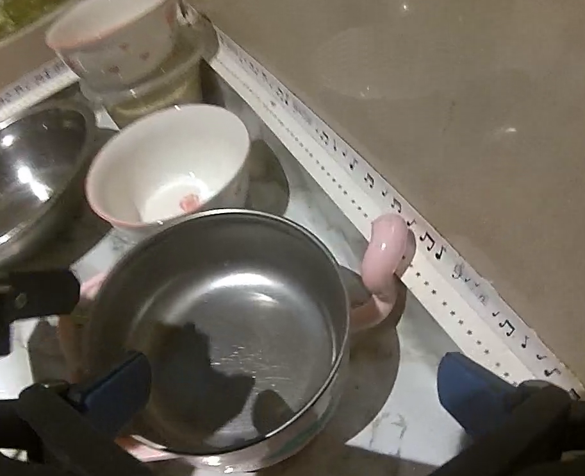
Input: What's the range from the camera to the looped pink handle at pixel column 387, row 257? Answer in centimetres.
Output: 21.1 centimeters
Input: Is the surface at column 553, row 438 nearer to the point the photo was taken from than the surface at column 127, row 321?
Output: yep
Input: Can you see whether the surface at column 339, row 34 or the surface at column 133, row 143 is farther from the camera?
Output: the surface at column 133, row 143
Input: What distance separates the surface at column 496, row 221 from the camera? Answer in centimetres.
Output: 16.3 centimeters
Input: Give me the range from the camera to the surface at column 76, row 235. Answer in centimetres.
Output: 34.7 centimeters
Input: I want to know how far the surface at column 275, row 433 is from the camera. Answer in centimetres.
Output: 16.5 centimeters
